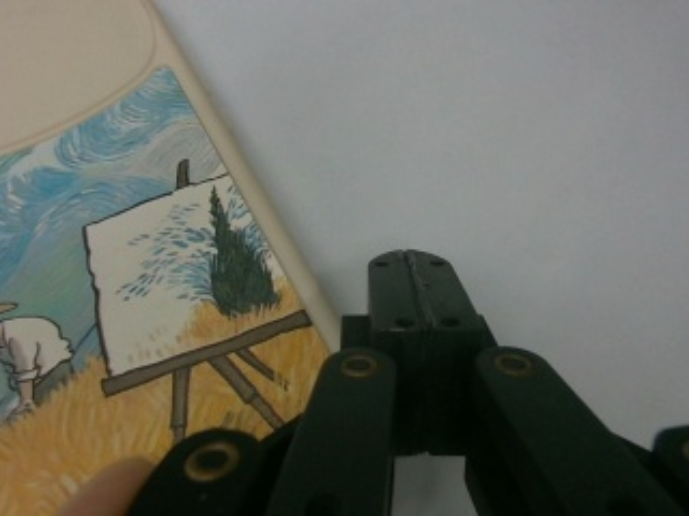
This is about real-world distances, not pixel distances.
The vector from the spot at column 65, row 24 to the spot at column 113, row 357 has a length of 11.3 centimetres.
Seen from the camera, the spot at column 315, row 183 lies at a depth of 13.2 centimetres.
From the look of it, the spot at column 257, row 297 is 11.9 centimetres from the camera.
